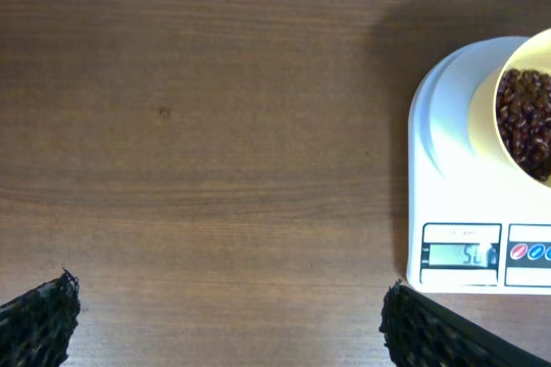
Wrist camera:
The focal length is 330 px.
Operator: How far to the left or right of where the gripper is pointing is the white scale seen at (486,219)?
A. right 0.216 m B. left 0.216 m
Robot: A.
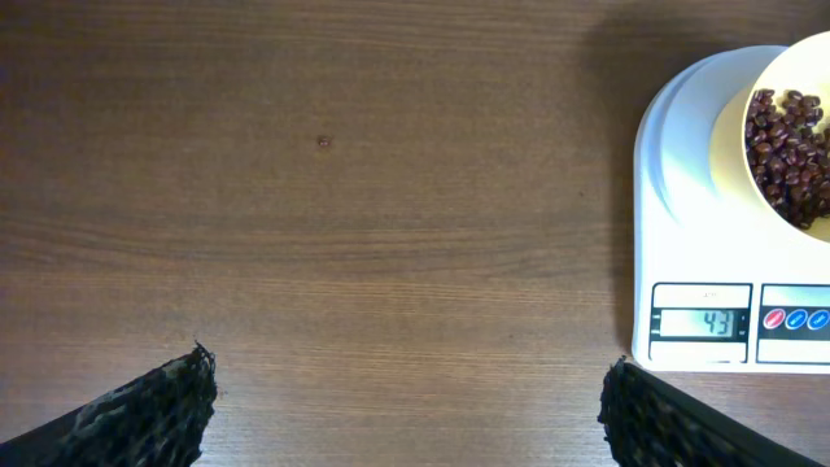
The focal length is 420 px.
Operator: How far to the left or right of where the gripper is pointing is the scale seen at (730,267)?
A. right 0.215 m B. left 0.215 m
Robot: A.
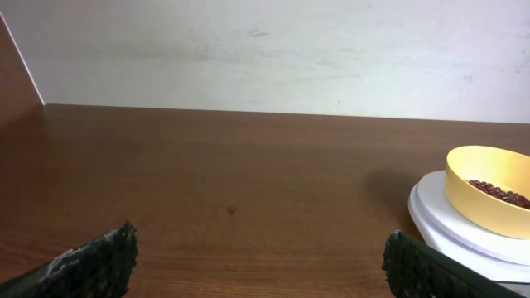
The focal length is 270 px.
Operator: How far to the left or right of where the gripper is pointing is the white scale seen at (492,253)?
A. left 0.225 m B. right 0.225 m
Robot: B.
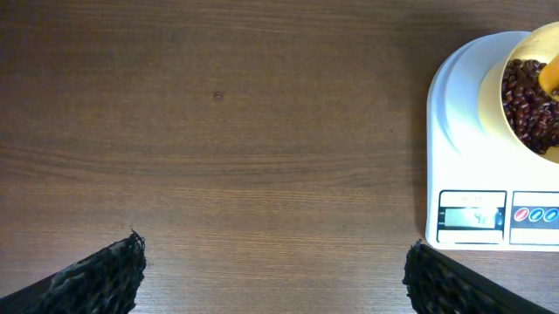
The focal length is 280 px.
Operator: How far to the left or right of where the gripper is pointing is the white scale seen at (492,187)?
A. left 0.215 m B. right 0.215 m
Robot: B.
